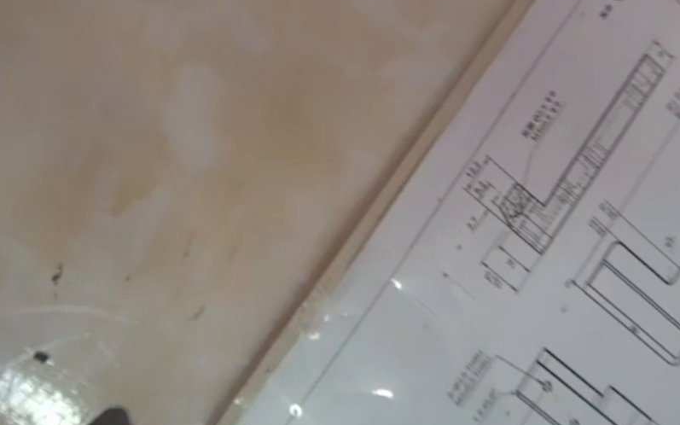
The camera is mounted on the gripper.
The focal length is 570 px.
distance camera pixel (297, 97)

0.156 m.

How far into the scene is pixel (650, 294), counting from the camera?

0.172 m.

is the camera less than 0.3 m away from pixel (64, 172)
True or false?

True.

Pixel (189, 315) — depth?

0.163 m.

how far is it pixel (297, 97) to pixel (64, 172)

0.061 m.

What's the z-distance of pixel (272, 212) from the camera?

0.160 m.

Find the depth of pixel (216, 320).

0.163 m.

